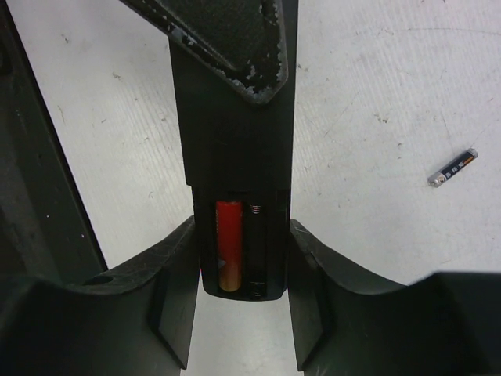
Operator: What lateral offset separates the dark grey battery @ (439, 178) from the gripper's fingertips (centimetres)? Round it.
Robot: right 16
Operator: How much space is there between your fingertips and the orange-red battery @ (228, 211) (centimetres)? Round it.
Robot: 3
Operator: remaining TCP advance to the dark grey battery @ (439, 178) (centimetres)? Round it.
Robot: 9
